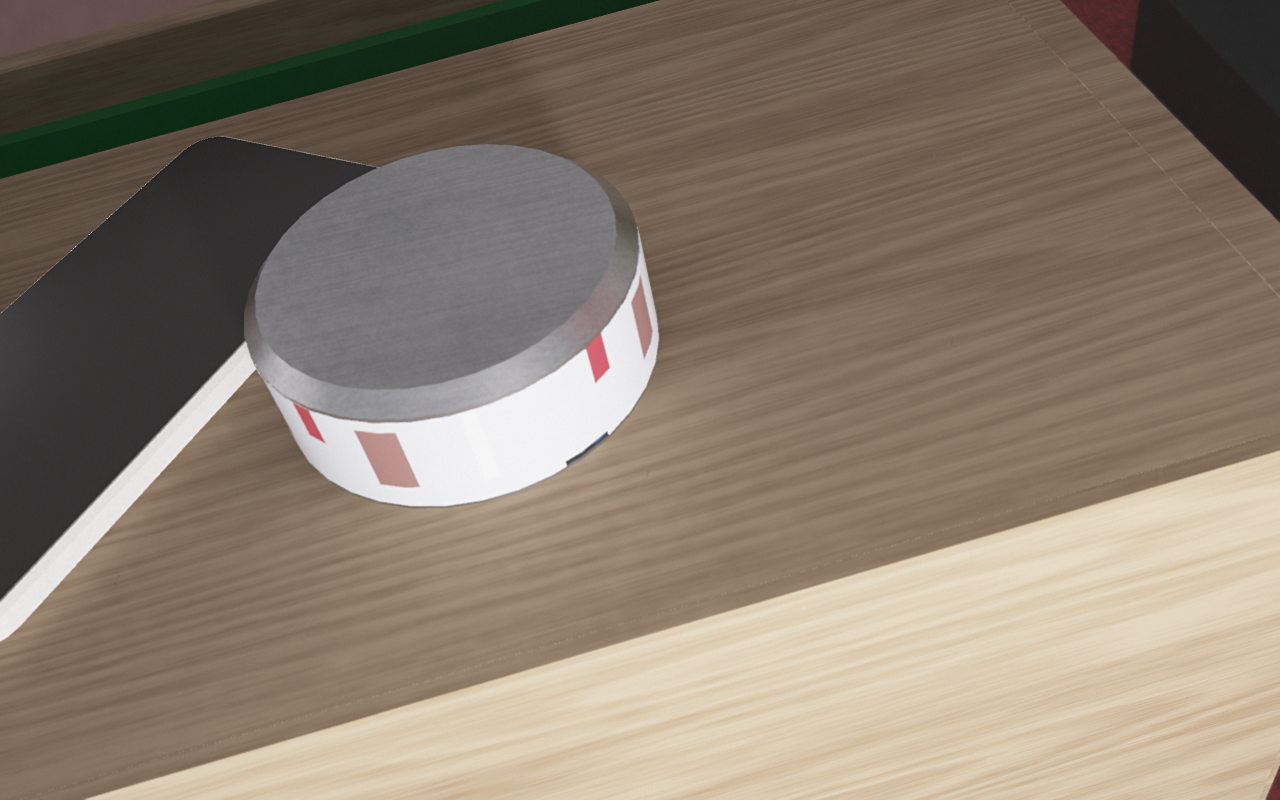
<question>Straight-line distance, the can at <456, 325> to pixel <102, 523> in cm? Just the number.</question>
<answer>9.2</answer>
<question>the camera and pixel <761, 481> less than 10 cm apart?</question>
<answer>nope</answer>
<question>I need the actual distance from pixel <431, 303> to pixel <945, 487>, not the on-screen one. Answer in cm. Just the number.</question>
<answer>10.7</answer>
<question>I'd like the distance from the camera to pixel <1098, 32>. Answer in cm. Just the number.</question>
<answer>293.2</answer>
<question>For this image, determine the depth of the can at <456, 325>. Answer in cm. Just the number.</question>
<answer>24.6</answer>
